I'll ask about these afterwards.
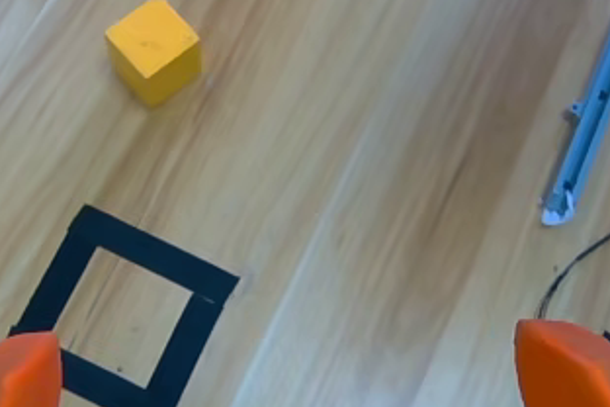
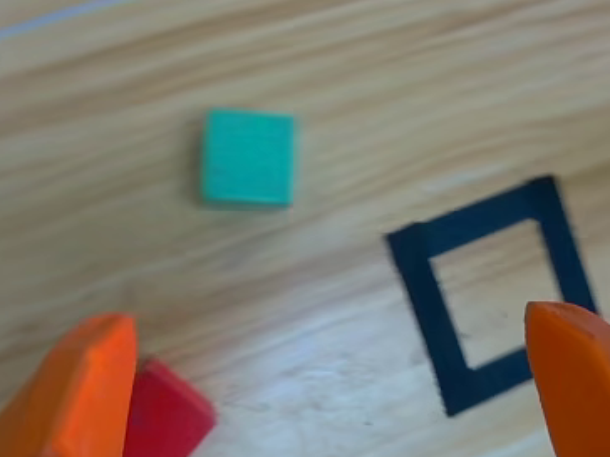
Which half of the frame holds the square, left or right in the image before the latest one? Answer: left
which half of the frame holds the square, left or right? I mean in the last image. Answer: right
